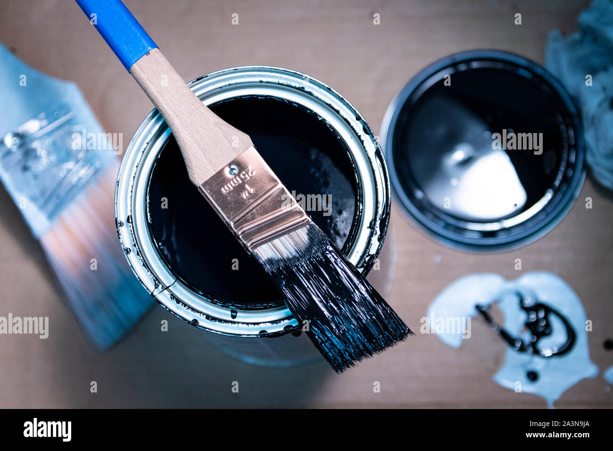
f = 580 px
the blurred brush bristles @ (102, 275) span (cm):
8
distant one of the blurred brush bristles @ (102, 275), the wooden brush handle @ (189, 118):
blurred brush bristles
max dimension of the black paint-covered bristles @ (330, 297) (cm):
5
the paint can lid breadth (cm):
10
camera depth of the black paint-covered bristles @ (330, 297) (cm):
20
